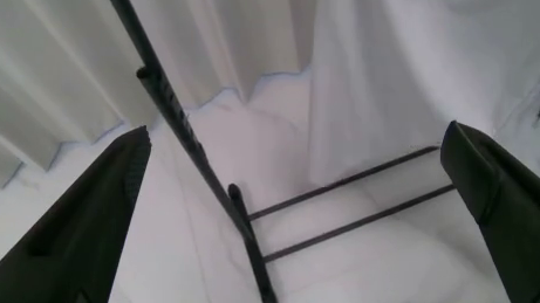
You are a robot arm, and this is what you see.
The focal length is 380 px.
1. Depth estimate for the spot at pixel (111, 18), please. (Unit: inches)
43.4
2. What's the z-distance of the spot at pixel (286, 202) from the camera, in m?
1.163
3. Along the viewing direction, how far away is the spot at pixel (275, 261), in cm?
107.7
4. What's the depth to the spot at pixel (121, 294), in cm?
108.9
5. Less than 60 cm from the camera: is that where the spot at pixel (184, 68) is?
Nope.
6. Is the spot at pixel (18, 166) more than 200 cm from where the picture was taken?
Nope.
